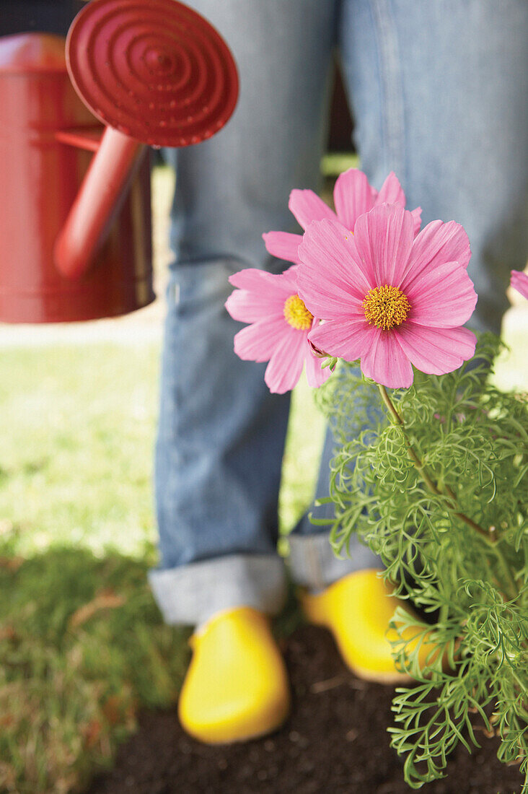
- Of the surface at (206,43) and the yellow clog at (361,624), which is a longer way from the camera?
(1) the surface at (206,43) (2) the yellow clog at (361,624)
- 2
- What depth does the camera see the surface at (224,339) at?
(1) 61.2 cm (2) 124.8 cm
- 2
- For the log: distance between the surface at (503,640) and the yellow clog at (361,624)?
(1) 31.3 cm (2) 51.2 cm
- 2
- Are the camera and the surface at (115,35) separated by more than 58 cm?
(1) Yes (2) No
- 1
- Work out how far the surface at (503,640) is from the camera's viewpoint.
(1) 72.2 cm (2) 137.4 cm
- 1
- What's the spatial distance between the surface at (206,43) and the surface at (224,339)?
(1) 19.9 cm (2) 39.9 cm
- 2
